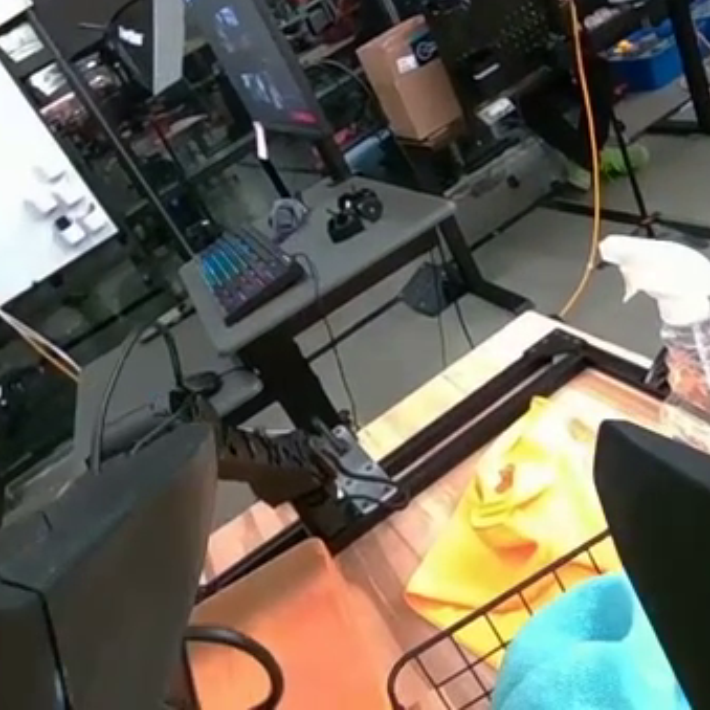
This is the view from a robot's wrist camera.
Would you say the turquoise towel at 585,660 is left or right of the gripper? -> right
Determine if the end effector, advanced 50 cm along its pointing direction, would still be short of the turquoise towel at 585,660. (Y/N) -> N
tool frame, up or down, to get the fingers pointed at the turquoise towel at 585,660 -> down
